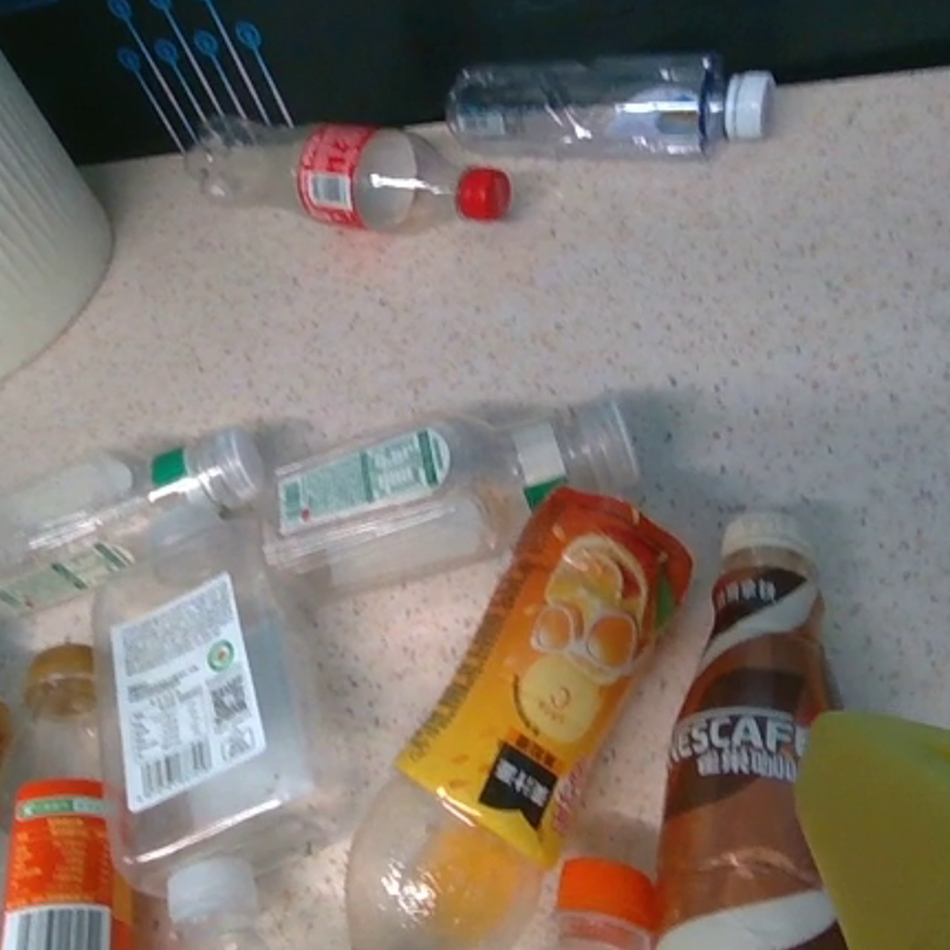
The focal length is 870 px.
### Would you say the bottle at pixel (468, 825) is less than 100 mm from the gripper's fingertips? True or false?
false

